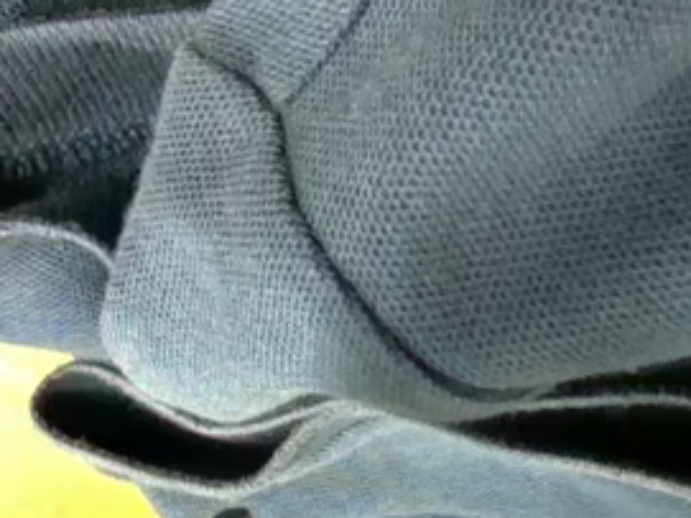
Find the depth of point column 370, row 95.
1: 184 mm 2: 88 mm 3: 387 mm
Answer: 2: 88 mm
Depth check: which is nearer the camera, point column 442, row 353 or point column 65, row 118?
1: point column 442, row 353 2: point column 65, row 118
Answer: 1: point column 442, row 353
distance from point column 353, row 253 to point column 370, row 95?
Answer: 18 mm
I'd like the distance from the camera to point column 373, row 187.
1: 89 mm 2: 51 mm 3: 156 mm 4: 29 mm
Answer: 1: 89 mm
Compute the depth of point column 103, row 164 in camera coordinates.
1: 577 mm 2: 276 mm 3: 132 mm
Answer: 3: 132 mm
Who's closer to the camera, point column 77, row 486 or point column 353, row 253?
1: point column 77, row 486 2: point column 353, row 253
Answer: 2: point column 353, row 253
